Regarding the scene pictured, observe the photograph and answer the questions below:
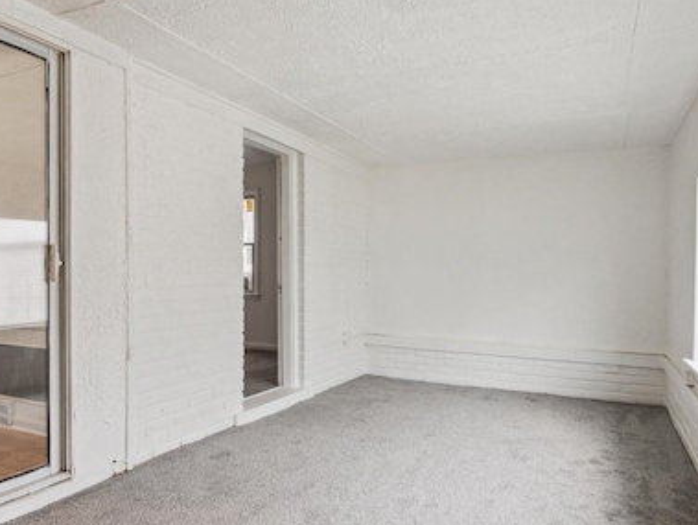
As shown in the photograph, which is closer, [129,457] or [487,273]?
[129,457]

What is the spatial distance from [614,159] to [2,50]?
4.79 meters

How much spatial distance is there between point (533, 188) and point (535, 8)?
295 cm

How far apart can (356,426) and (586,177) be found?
3245 mm

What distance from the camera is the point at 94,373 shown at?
2.76 m

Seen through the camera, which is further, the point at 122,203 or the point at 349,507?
the point at 122,203

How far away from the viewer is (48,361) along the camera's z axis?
2.64 meters

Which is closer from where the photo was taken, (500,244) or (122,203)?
(122,203)

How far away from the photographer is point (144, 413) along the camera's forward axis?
121 inches

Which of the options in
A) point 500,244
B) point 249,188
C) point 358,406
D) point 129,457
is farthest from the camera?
point 249,188

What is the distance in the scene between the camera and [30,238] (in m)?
2.75

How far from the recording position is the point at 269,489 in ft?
8.87

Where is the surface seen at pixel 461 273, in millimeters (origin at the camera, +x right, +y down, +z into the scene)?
(1203, 131, 5446)

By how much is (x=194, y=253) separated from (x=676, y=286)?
369cm

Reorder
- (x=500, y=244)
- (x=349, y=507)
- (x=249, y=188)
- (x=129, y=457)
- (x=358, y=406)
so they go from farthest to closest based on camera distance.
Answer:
(x=249, y=188), (x=500, y=244), (x=358, y=406), (x=129, y=457), (x=349, y=507)

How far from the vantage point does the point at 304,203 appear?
478cm

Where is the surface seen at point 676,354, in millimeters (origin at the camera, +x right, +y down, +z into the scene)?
(2548, 722, 3907)

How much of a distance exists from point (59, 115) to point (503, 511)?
3014mm

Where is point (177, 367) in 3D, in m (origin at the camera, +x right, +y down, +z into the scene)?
(-1.12, 0.69, 3.34)

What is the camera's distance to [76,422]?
266 cm

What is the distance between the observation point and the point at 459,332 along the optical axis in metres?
5.43

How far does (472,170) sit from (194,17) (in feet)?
11.6

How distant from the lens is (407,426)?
3.86 meters
